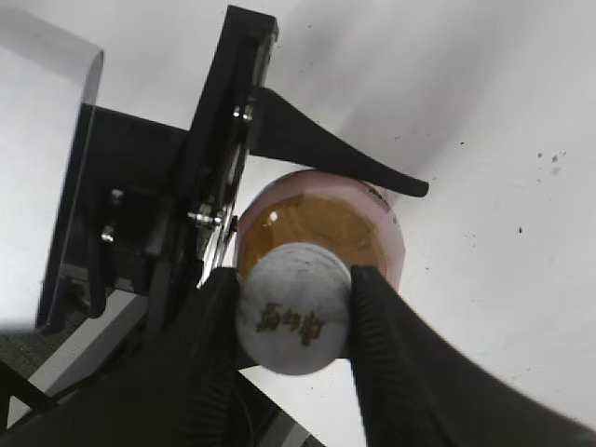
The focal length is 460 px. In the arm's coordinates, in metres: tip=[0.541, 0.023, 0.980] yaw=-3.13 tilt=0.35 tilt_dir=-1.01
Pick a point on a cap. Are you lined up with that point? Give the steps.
Cap: at (296, 321)
Spot straight below the gripper: (295, 301)
Error right in the image ≈ 0.002 m
Error up in the image ≈ 0.001 m
Image right, in the arm's axes = (cos(yaw), sin(yaw)) = (cos(-3.13), sin(-3.13)) = (-1.000, -0.012)
Image up, in the arm's axes = (-sin(yaw), cos(yaw)) = (0.012, -1.000)
Move = error right · image right + error up · image up = 0.002 · (-1.000, -0.012) + 0.001 · (0.012, -1.000) = (-0.002, -0.001) m
New position = tip + move = (0.541, 0.023) + (-0.002, -0.001) = (0.539, 0.022) m
Distance to move = √((-0.002)² + (-0.001)²) = 0.002 m
Lined up (within 0.02 m)? 0.002 < 0.02, so yes
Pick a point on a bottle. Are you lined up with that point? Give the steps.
Bottle: at (321, 219)
Spot straight below the gripper: (295, 301)
Error right in the image ≈ 0.003 m
Error up in the image ≈ 0.019 m
Image right, in the arm's axes = (cos(yaw), sin(yaw)) = (cos(-3.13), sin(-3.13)) = (-1.000, -0.012)
Image up, in the arm's axes = (-sin(yaw), cos(yaw)) = (0.012, -1.000)
Move = error right · image right + error up · image up = 0.003 · (-1.000, -0.012) + 0.019 · (0.012, -1.000) = (-0.003, -0.019) m
New position = tip + move = (0.541, 0.023) + (-0.003, -0.019) = (0.538, 0.004) m
Distance to move = √((-0.003)² + (-0.019)²) = 0.019 m
Lined up (within 0.02 m)? 0.019 < 0.02, so yes
